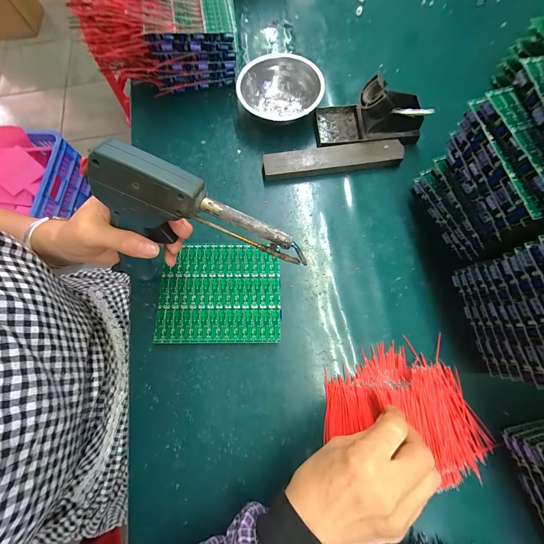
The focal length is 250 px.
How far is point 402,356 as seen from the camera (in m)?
0.30

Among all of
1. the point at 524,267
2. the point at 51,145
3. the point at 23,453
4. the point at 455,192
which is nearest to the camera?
the point at 23,453

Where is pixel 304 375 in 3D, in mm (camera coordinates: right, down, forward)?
(39, 123, 296)

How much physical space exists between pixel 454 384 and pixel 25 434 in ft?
1.30

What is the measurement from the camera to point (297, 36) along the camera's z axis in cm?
43.8

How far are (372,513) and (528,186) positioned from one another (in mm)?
291

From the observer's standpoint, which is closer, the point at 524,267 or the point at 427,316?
the point at 524,267

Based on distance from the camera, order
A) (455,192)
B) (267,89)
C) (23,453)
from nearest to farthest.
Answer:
(23,453), (455,192), (267,89)

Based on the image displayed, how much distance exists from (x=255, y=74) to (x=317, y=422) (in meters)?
0.49

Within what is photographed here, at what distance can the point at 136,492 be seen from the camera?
263 millimetres

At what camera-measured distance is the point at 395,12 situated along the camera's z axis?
1.530 feet

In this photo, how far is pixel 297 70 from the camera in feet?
1.26

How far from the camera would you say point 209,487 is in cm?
26.5

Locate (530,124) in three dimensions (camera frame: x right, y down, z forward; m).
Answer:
(0.219, -0.125, 0.211)

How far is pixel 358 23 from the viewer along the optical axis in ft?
1.54

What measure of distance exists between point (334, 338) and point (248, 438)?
0.15 meters

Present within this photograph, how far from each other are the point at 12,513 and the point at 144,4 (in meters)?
0.54

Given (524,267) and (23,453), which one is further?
(524,267)

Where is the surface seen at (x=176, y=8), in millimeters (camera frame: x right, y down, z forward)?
(-129, -356, 337)

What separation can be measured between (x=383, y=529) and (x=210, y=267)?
0.943ft

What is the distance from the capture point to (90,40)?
36.8 centimetres

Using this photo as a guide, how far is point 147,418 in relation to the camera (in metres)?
0.28

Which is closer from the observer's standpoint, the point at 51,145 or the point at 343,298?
the point at 343,298
